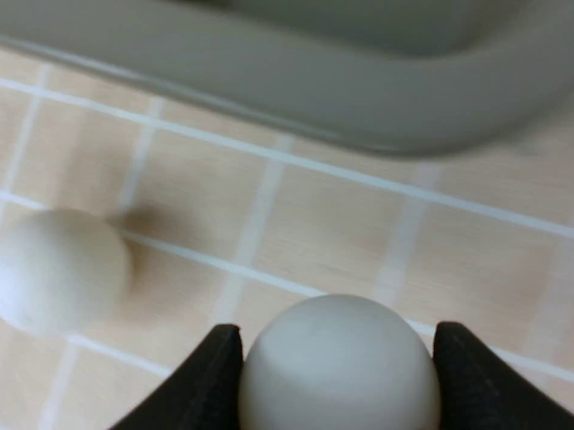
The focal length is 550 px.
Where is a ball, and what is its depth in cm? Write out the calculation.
Pixel: (57, 275)
Edge pixels: (29, 215), (83, 325)
Span in pixels = √((83 - 29)² + (325 - 215)²) = 123 px
True span ≈ 3.5 cm
Distance from the camera = focal length · true span / span in pixels = 550 · 3.5 / 123 = 15.7 cm
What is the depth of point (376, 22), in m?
0.170
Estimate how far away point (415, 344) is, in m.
0.106
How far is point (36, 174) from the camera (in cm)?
19.6
